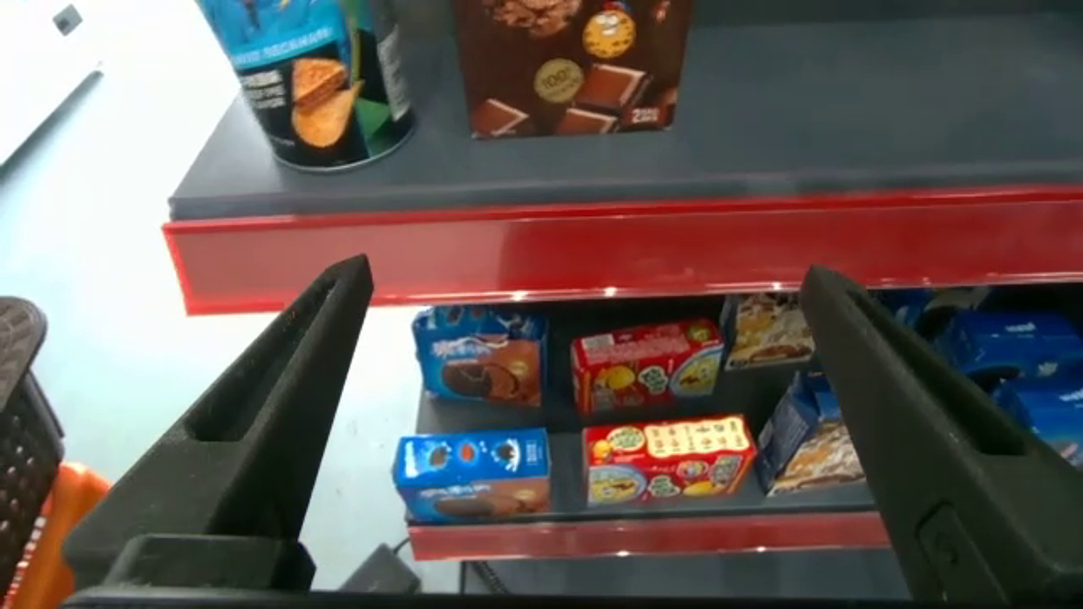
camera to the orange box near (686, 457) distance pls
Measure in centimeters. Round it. Close to 50cm.
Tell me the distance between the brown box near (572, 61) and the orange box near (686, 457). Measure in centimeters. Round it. I'd say 38cm.
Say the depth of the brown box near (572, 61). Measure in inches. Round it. Estimated at 9in.
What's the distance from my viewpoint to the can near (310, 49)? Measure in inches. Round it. Somewhere near 8in.
